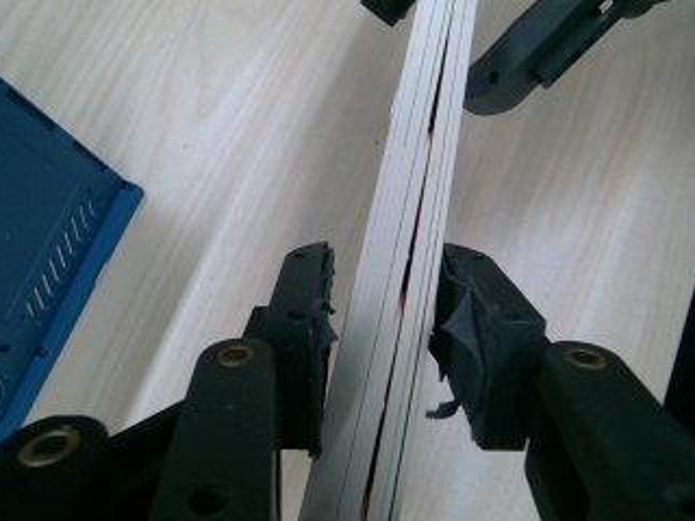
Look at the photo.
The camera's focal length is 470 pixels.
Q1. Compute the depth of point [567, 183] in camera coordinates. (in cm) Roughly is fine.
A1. About 22 cm.

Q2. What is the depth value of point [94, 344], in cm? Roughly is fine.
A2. About 21 cm.

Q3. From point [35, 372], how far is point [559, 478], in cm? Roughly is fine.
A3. About 21 cm.

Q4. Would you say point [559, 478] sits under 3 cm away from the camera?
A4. No.

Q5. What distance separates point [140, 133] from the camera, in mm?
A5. About 231 mm.

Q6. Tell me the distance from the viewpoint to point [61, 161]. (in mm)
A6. About 178 mm.

